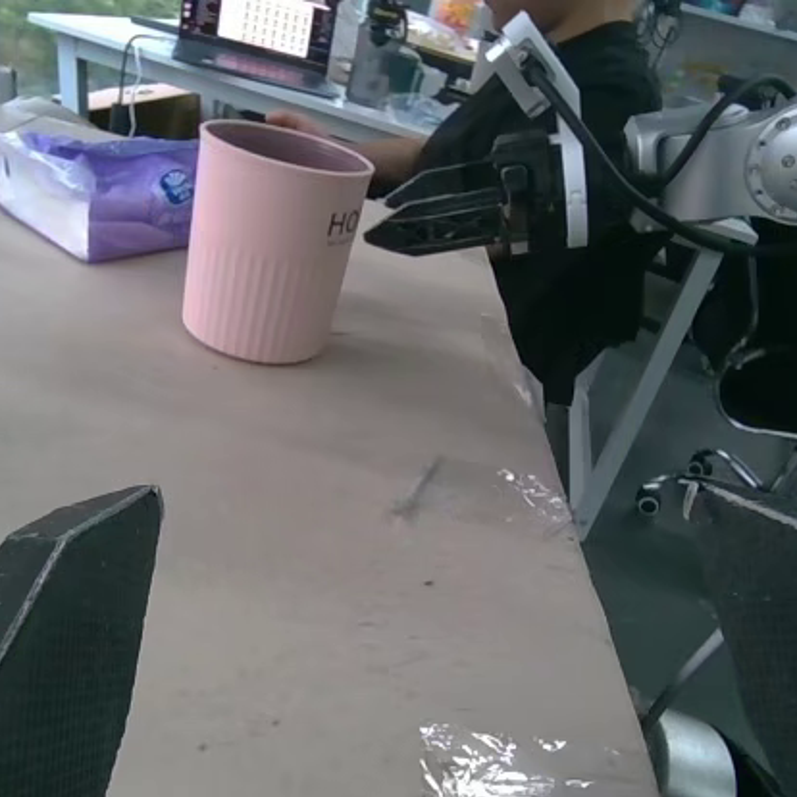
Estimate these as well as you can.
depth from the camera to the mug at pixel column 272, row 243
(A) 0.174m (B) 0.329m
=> B
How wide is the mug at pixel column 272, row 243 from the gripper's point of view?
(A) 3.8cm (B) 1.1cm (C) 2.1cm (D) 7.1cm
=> D
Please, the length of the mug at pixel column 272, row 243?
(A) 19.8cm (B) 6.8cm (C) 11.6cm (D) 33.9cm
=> C
